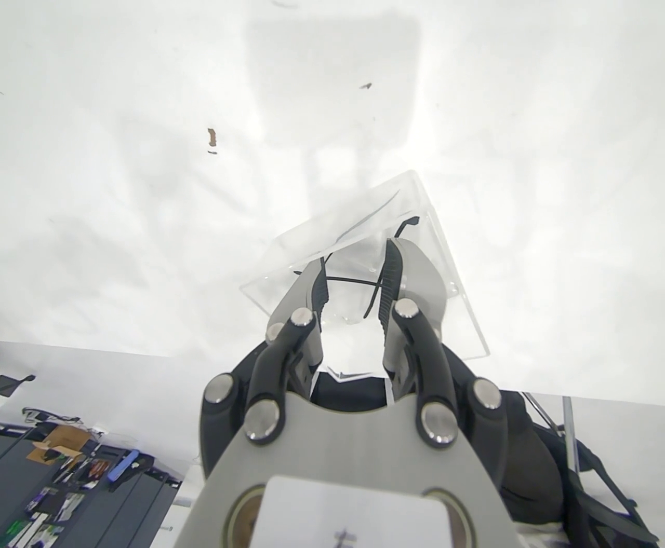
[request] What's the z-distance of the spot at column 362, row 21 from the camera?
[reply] The camera is 8.4 centimeters from the spot at column 362, row 21.
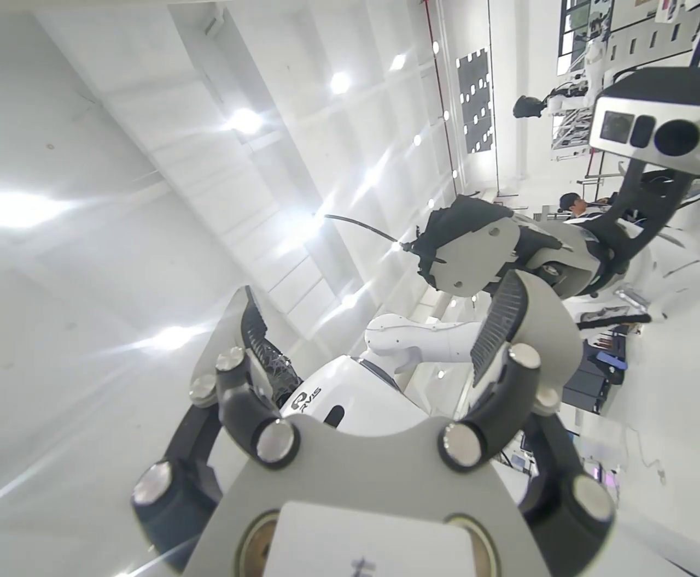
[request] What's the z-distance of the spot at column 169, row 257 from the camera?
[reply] The camera is 378.9 centimeters from the spot at column 169, row 257.
